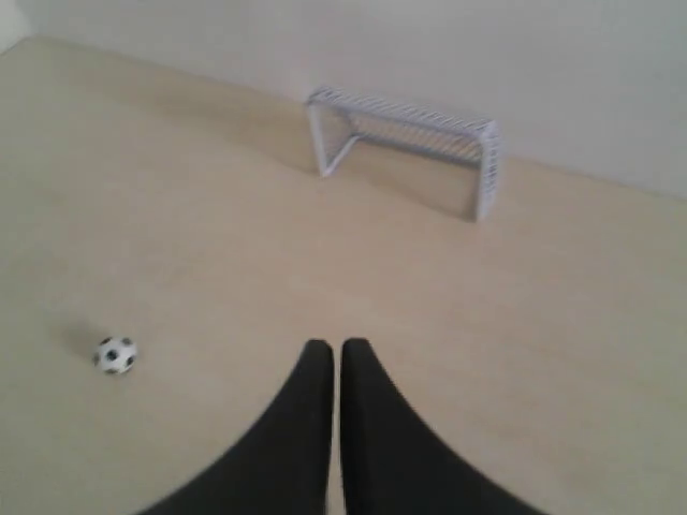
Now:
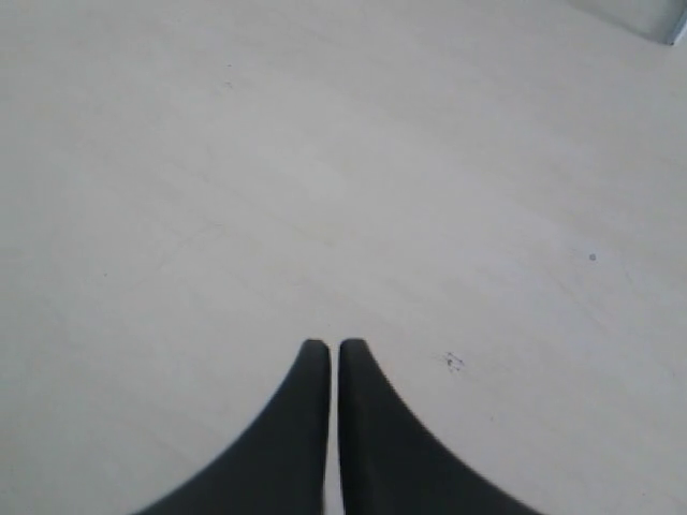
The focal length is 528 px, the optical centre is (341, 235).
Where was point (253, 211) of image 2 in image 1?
[144, 429]
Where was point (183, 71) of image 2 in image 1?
[92, 302]
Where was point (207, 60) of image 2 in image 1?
[113, 289]
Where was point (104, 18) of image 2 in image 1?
[29, 262]
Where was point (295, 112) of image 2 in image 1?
[184, 326]
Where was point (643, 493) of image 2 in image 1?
out of view
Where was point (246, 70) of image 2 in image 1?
[145, 293]
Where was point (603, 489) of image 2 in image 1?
out of view
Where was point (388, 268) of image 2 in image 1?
hidden
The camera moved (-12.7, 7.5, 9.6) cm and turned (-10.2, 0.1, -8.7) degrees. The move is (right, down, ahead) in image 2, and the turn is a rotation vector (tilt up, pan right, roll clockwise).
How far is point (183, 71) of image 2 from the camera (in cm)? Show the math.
In image 1: (92, 302)
Lens distortion: small
With the camera's turn undone = (92, 302) rotated by (10.2, -0.1, 8.7) degrees = (91, 169)
Shift in y = 169 - 71 = 98 px
Pixels from centre = 169 - 235 = -66 px
Depth = (focal length * move down - pixels from centre * move ahead) / shift = (528 * 7.5 - (-66) * 9.6) / 98 = (3960 - (-633.6)) / 98 = 4593.6 / 98 = 46.9 cm
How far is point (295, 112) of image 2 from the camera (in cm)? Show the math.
In image 1: (184, 326)
Lens distortion: small
With the camera's turn undone = (184, 326) rotated by (10.2, -0.1, 8.7) degrees = (180, 207)
Shift in x = 180 - 295 = -115 px
Pixels from centre = 180 - 341 = -161 px
Depth = (focal length * move right - pixels from centre * move ahead) / shift = (528 * (-12.7) - (-161) * 9.6) / (-115) = (-6705.6 - (-1545.6)) / (-115) = -5160 / (-115) = 44.9 cm
